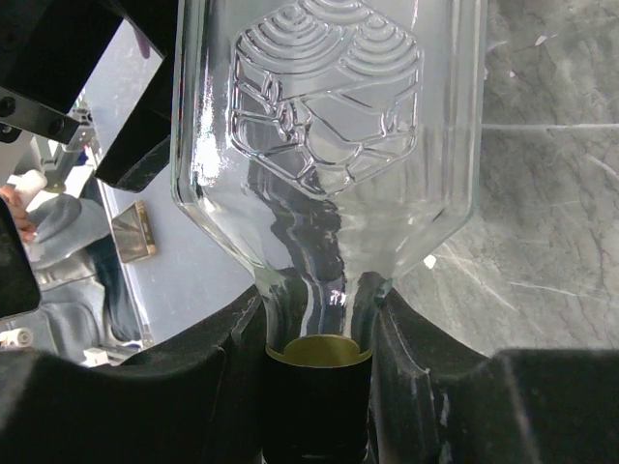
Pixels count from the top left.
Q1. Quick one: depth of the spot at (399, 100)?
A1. 8.1 centimetres

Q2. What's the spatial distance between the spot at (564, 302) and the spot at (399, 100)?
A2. 15.9 centimetres

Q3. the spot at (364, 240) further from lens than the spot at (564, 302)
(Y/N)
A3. N

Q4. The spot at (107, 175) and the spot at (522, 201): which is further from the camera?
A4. the spot at (522, 201)

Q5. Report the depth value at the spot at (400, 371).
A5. 6.7 centimetres

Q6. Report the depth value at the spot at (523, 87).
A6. 18.3 centimetres

